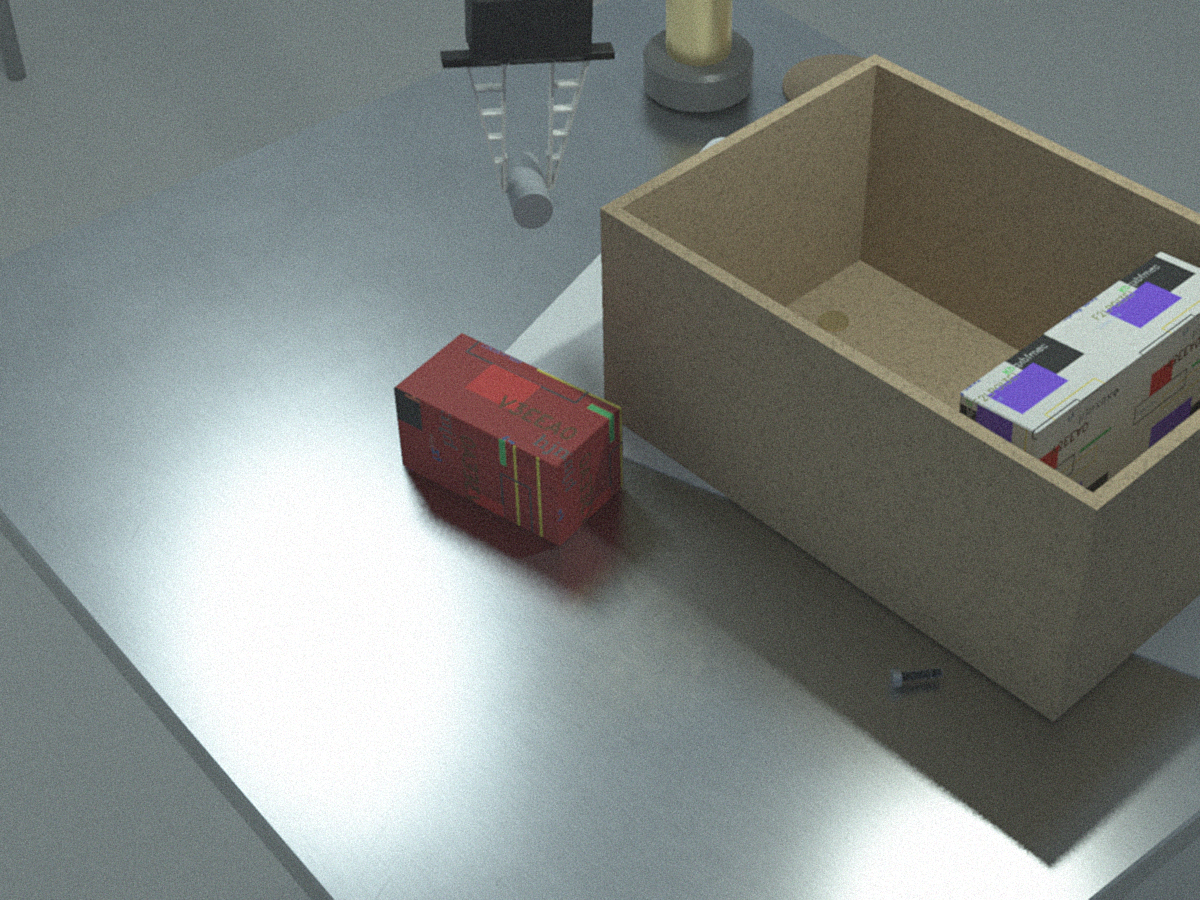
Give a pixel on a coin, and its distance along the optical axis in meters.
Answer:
(833, 321), 1.434 meters

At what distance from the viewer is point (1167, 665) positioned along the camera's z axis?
1195 mm

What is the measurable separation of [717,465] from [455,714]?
9.76 inches

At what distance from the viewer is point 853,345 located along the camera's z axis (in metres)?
1.42

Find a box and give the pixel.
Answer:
(510,437)

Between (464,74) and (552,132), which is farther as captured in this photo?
(464,74)

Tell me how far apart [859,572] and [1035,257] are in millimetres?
270

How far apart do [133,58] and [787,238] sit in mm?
1864

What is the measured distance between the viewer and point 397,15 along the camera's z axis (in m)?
3.10

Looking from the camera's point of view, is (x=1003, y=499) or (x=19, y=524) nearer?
(x=1003, y=499)

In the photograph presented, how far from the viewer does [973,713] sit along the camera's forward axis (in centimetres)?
117.2

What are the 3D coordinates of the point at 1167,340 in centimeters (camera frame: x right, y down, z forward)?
(33.1, -6.4, 117.3)

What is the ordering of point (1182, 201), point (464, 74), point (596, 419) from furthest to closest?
point (1182, 201) → point (464, 74) → point (596, 419)

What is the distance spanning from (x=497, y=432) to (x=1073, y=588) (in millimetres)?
371

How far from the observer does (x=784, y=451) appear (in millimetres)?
1235

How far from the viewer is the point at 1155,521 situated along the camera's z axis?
1119 millimetres

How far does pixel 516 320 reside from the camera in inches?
57.16

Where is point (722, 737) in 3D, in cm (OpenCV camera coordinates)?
(7.1, 16.6, 116.2)

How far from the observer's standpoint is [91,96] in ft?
9.65
